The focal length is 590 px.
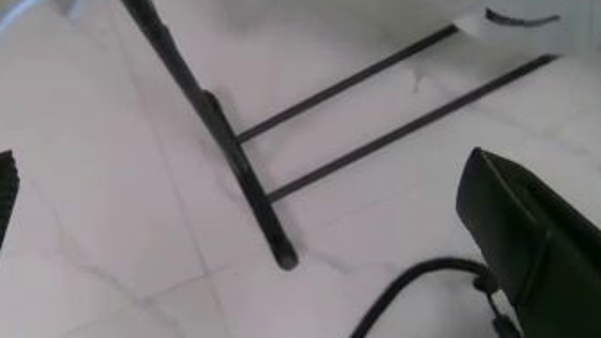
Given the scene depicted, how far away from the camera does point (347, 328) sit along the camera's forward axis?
42.06 inches

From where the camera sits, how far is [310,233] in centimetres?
113.4

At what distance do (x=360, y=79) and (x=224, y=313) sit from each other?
1.779 feet

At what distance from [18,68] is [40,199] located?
1.162 feet

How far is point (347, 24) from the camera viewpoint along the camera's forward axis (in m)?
1.280

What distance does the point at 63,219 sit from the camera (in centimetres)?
118.5

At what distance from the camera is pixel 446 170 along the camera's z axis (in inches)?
45.42

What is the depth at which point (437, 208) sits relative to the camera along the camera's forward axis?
1.131 metres

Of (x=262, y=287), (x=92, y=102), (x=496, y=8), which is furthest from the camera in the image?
(x=92, y=102)

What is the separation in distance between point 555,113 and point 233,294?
0.686 metres

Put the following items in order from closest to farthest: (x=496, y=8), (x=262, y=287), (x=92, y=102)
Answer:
1. (x=496, y=8)
2. (x=262, y=287)
3. (x=92, y=102)

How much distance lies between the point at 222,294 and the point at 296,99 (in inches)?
16.87

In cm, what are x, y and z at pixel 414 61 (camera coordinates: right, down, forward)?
(22.1, -21.4, 123.1)

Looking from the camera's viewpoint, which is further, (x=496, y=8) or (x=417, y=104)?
(x=417, y=104)

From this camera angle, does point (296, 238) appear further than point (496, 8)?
Yes

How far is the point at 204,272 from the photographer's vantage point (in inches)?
44.20

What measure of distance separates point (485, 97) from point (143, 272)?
74.8 centimetres

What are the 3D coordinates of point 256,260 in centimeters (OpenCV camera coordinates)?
(-8.7, 17.8, 112.4)

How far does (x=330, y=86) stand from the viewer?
1225 mm

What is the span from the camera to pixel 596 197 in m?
1.117

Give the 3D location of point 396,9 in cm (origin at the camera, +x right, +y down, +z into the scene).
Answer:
(19.3, -33.2, 127.8)

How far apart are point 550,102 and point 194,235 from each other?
71.7 centimetres

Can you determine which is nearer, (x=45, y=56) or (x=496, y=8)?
(x=496, y=8)
